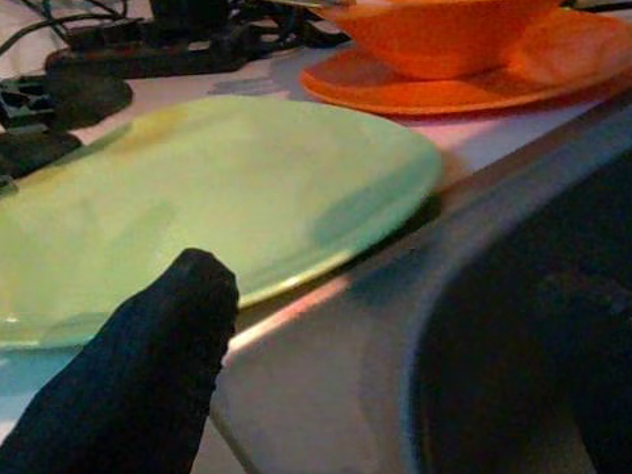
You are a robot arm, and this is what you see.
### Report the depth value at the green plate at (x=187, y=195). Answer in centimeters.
about 26.9 cm

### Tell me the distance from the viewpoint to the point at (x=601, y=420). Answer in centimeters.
about 7.7 cm

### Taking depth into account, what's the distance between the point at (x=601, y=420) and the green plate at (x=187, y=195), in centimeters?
about 22.6 cm

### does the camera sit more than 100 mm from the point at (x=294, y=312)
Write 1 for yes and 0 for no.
1

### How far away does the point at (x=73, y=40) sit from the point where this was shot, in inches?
about 23.4 in

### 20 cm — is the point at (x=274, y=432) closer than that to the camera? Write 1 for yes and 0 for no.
1

